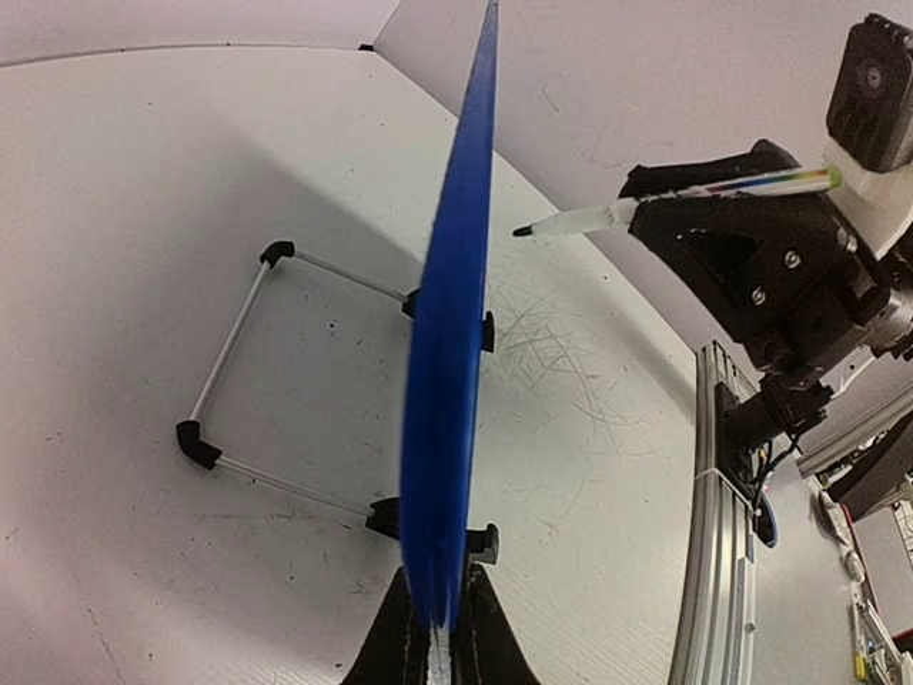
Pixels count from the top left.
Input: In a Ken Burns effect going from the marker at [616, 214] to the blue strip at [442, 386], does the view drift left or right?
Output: left
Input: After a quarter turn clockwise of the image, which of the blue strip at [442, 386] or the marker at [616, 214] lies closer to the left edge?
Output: the blue strip
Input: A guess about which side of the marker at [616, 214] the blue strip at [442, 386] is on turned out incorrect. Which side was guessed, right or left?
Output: right
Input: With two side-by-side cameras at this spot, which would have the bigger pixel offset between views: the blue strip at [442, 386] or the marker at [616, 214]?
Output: the blue strip
